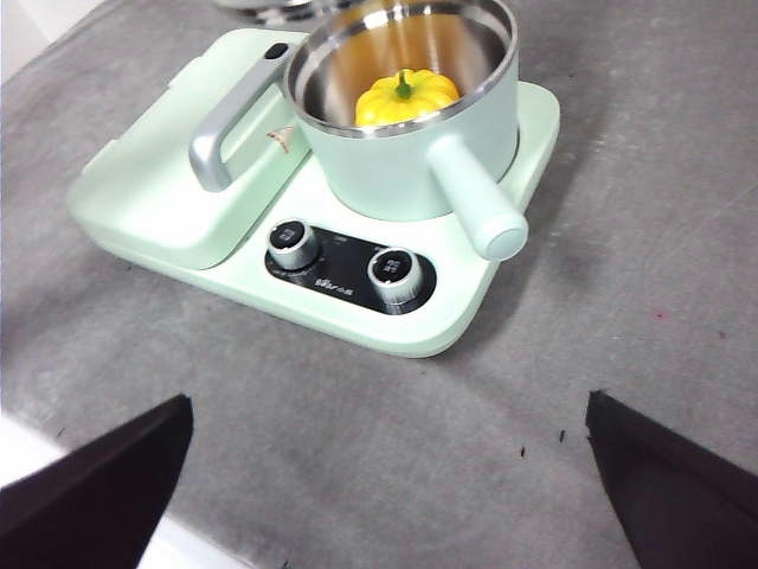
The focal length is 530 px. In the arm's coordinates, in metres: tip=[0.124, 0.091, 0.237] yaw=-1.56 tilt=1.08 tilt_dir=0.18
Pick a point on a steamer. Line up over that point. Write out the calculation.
Steamer: pixel (410, 149)
Spot straight below the gripper: below the image
Offset right in the image: about -0.015 m
Offset up in the image: about 0.217 m
Image right, in the arm's axes = (cos(yaw), sin(yaw)) = (cos(-1.56), sin(-1.56)) = (0.011, -1.000)
Image up, in the arm's axes = (-sin(yaw), cos(yaw)) = (1.000, 0.011)
Move = offset right * image right + offset up * image up = -0.015 * (0.011, -1.000) + 0.217 * (1.000, 0.011) = (0.217, 0.017) m
New position = tip + move = (0.124, 0.091) + (0.217, 0.017) = (0.341, 0.108) m
Length of the move = sqrt(0.217^2 + 0.017^2) = 0.218 m
Lined up already (within 0.02 m)? 0.218 >= 0.02, so no
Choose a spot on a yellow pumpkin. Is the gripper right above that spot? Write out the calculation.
Yellow pumpkin: pixel (408, 97)
Spot straight below the gripper: below the image
Offset right in the image: about -0.018 m
Offset up in the image: about 0.291 m
Image right, in the arm's axes = (cos(yaw), sin(yaw)) = (cos(-1.56), sin(-1.56)) = (0.011, -1.000)
Image up, in the arm's axes = (-sin(yaw), cos(yaw)) = (1.000, 0.011)
Move = offset right * image right + offset up * image up = -0.018 * (0.011, -1.000) + 0.291 * (1.000, 0.011) = (0.291, 0.021) m
New position = tip + move = (0.124, 0.091) + (0.291, 0.021) = (0.415, 0.112) m
Length of the move = sqrt(0.291^2 + 0.021^2) = 0.292 m
Lined up (within 0.02 m)? 0.292 >= 0.02, so no
